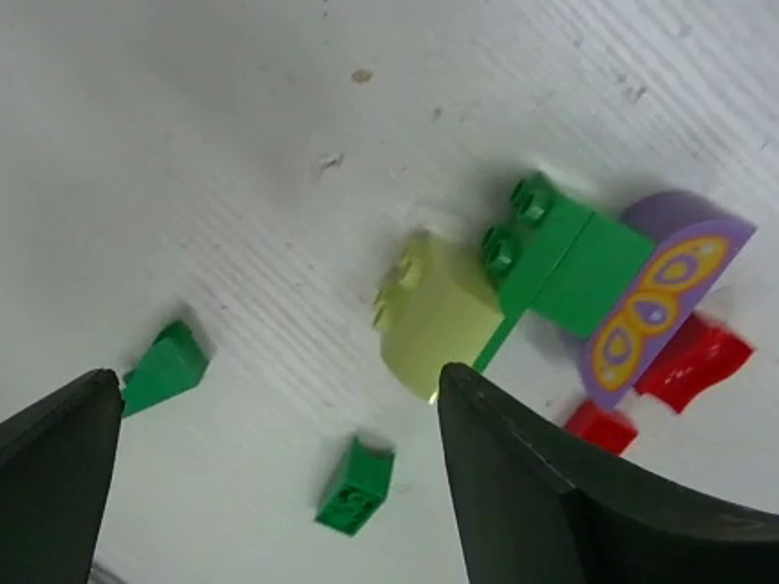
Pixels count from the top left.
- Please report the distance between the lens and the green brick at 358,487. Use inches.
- 9.4 inches
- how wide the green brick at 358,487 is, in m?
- 0.019 metres
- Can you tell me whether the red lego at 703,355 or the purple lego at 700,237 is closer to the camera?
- The purple lego
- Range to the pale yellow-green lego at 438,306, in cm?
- 18.9 centimetres
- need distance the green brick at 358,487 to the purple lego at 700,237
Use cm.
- 12.9 centimetres
